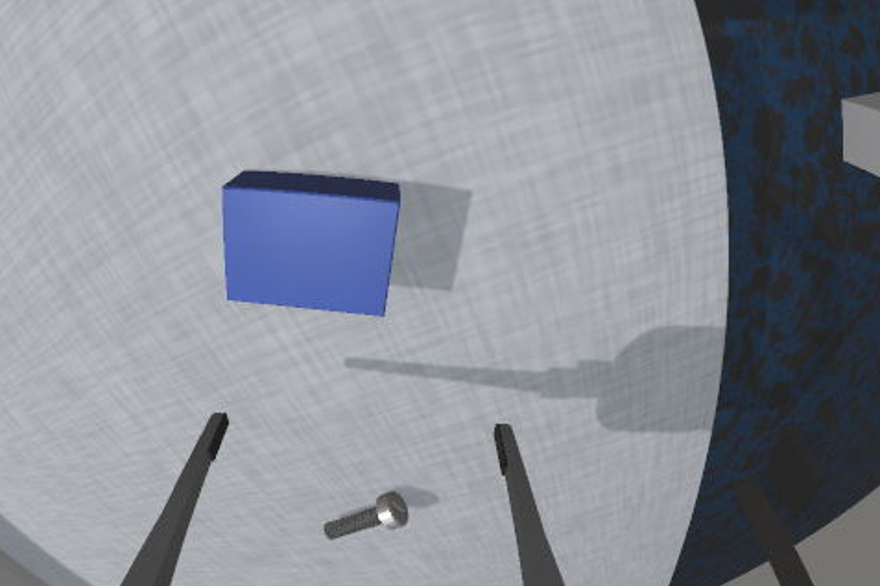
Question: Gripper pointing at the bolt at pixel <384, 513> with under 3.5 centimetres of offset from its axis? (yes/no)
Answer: no

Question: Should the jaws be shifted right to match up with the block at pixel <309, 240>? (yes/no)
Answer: no

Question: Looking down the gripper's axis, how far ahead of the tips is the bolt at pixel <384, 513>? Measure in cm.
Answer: roughly 2.2 centimetres

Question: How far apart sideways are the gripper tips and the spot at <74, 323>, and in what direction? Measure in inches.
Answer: left 5.1 inches

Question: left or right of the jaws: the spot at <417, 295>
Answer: right

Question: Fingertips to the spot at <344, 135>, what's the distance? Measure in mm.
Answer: roughly 88 millimetres

